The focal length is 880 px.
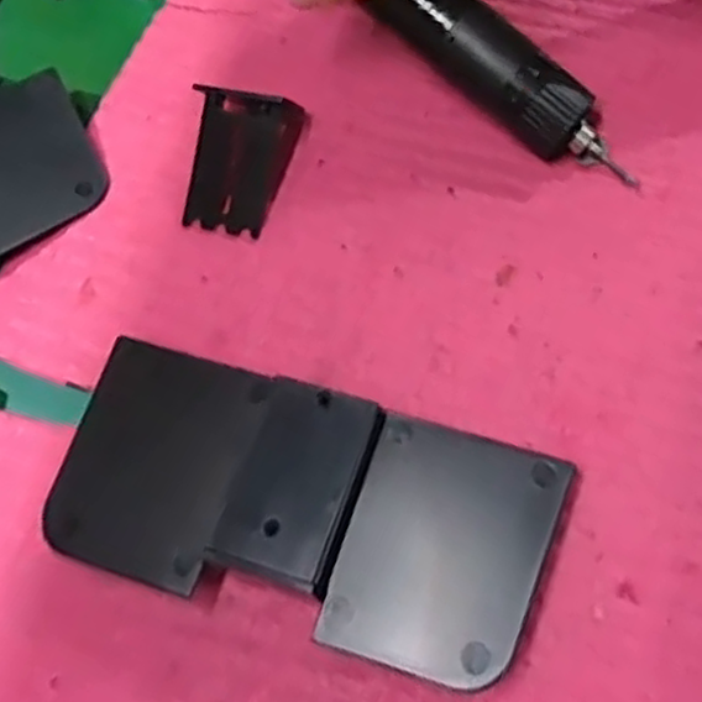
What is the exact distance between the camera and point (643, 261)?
32.3 centimetres

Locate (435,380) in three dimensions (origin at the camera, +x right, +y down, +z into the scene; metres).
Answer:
(0.031, 0.009, 0.325)

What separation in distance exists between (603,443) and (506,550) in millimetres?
53

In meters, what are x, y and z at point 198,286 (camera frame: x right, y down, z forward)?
(-0.058, -0.028, 0.358)

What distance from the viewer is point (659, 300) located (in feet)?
1.04

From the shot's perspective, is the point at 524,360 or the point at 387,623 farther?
the point at 524,360

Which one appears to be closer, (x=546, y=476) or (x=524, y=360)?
(x=546, y=476)

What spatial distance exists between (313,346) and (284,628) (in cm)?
9.2

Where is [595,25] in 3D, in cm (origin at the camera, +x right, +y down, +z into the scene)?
(10.8, -14.3, 36.2)

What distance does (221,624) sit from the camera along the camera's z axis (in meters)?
0.32

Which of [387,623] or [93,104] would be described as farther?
[93,104]

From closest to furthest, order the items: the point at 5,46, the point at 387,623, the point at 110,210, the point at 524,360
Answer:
1. the point at 387,623
2. the point at 524,360
3. the point at 110,210
4. the point at 5,46

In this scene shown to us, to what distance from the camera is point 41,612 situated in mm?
331

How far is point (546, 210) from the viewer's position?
33.8 centimetres

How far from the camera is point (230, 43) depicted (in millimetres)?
396

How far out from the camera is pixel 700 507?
0.964ft

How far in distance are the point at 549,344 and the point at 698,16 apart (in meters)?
0.17

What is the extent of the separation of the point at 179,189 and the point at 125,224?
0.083 feet

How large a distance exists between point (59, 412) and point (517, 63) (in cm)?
21.6

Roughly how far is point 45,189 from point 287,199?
0.340 feet

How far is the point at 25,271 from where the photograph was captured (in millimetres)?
377

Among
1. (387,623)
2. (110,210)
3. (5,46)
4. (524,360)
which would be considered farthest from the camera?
(5,46)

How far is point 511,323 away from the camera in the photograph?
32.7 centimetres
